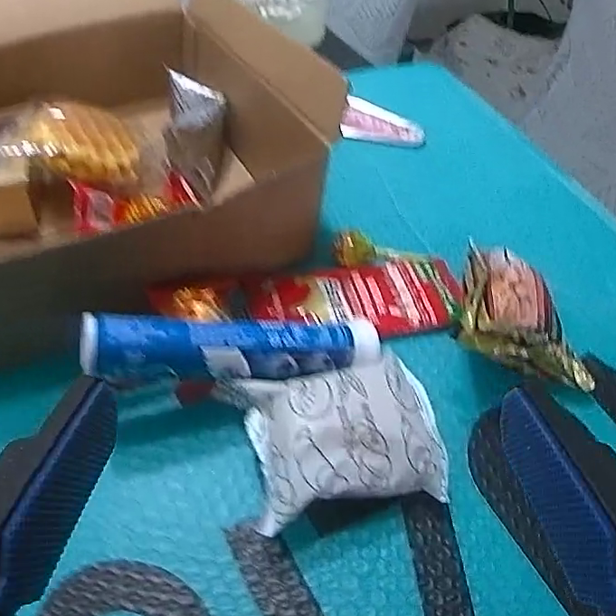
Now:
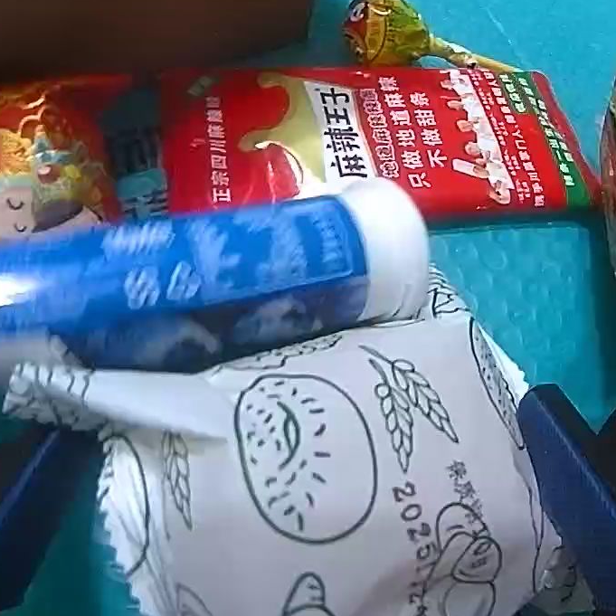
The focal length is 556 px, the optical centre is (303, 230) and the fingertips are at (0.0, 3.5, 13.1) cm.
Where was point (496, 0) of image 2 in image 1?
[415, 216]
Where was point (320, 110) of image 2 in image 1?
[324, 291]
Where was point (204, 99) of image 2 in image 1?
[269, 290]
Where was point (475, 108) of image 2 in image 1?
[399, 283]
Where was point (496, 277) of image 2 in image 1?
[415, 356]
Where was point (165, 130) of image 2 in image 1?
[252, 305]
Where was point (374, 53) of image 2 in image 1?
[347, 262]
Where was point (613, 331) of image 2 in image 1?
[480, 375]
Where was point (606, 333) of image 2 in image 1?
[476, 376]
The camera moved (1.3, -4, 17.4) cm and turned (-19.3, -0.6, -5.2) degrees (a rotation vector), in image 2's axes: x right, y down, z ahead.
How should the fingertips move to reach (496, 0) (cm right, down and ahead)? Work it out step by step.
Match in image 1: (415, 216)
Lens distortion: too large to triangulate
Depth ≈ 20.7 cm
Right of the camera ≈ 8.0 cm
Down from the camera ≈ -9.6 cm
Offset = (right, down, depth) - fingertips = (8.0, -9.6, 20.7) - (0.0, 3.5, 13.1) = (8.0, -13.1, 7.6) cm
Is that point where the fingertips would close? no
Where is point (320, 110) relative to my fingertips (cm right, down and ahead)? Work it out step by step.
Match in image 1: (324, 291)
Lens distortion: too large to triangulate
Depth ≈ 15.2 cm
Right of the camera = (x - centre x) × depth / focal length = (320 - 303) × 15.2 / 556 = 0.5 cm
Down from the camera = (y - centre y) × depth / focal length = (110 - 230) × 15.2 / 556 = -3.3 cm
Offset = (right, down, depth) - fingertips = (0.5, -3.3, 15.2) - (0.0, 3.5, 13.1) = (0.5, -6.8, 2.1) cm
Is that point where the fingertips would close? no
